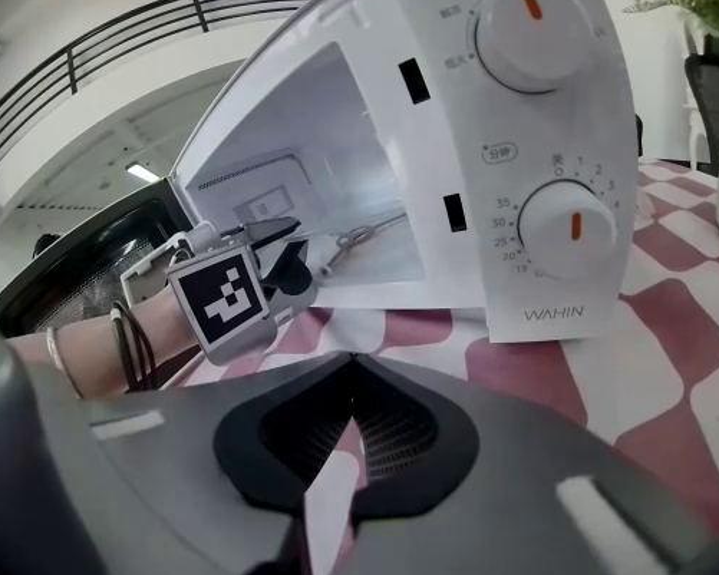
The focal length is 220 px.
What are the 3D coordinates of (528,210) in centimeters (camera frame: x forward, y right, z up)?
(7.7, 7.4, 3.1)

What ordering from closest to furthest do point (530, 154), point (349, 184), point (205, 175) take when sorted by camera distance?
1. point (530, 154)
2. point (205, 175)
3. point (349, 184)

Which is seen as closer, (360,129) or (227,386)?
(227,386)

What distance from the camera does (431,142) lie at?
0.10 metres

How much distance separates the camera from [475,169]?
0.08m

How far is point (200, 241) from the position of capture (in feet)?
0.47

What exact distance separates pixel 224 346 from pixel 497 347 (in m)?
0.19

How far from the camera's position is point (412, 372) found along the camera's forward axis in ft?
0.31

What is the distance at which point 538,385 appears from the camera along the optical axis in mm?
120

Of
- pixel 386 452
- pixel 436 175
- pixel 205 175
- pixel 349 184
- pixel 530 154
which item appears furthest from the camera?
pixel 349 184

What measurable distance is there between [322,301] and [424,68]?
0.24 meters

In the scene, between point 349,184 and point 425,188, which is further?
point 349,184

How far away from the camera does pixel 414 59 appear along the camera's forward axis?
72 millimetres

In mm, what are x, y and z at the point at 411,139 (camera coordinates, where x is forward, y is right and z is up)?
(104, 30, 82)

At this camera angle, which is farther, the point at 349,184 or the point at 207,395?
the point at 349,184

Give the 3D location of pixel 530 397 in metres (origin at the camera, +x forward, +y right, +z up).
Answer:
(0.119, 0.112, -0.077)

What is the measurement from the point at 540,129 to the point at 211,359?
194 millimetres

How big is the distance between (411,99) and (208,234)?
0.571 feet

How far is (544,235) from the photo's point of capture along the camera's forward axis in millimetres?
80

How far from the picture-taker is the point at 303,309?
18.5 cm

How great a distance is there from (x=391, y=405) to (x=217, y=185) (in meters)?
0.36

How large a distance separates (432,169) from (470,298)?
0.10 meters

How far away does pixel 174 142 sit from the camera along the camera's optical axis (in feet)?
6.45
